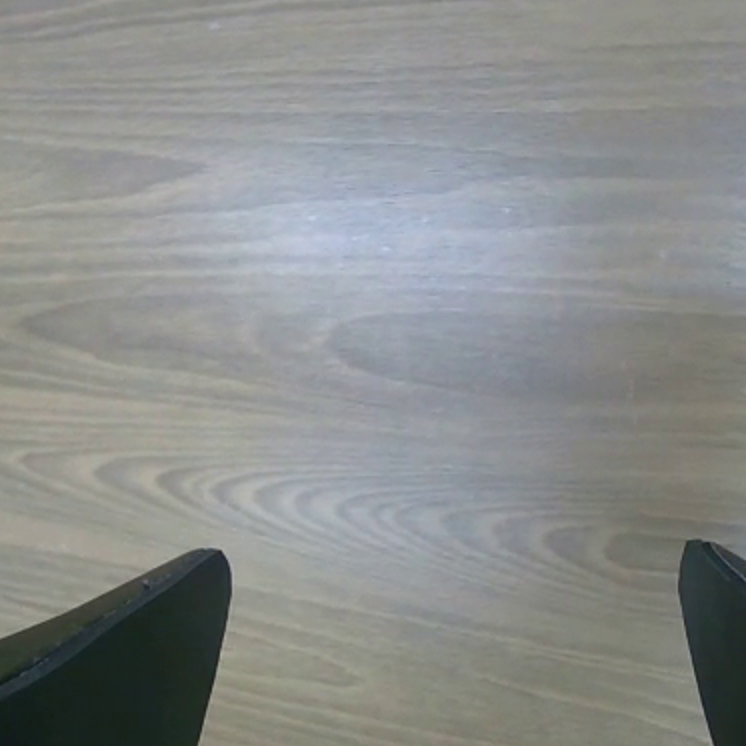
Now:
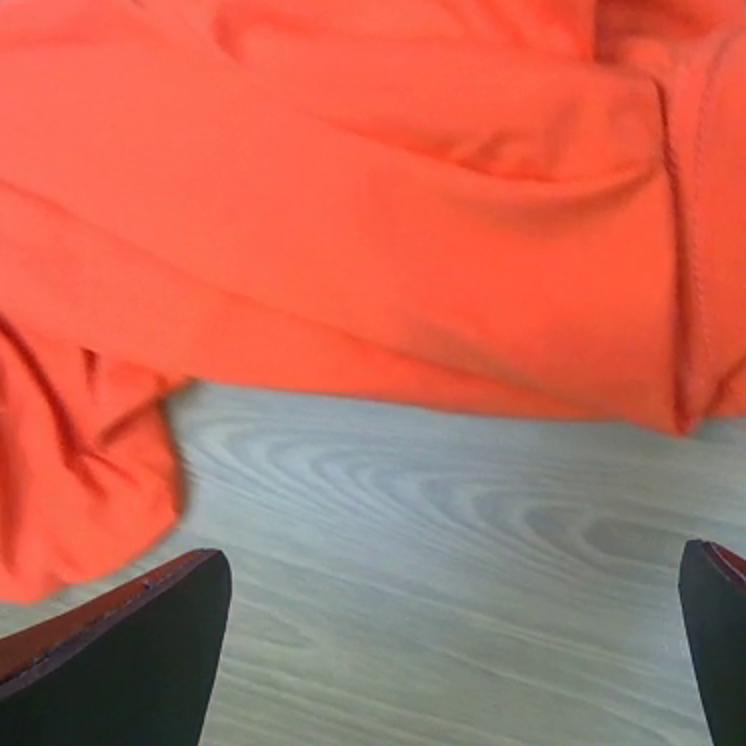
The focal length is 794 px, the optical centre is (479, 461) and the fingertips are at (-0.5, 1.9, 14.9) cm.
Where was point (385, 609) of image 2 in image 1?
[425, 642]
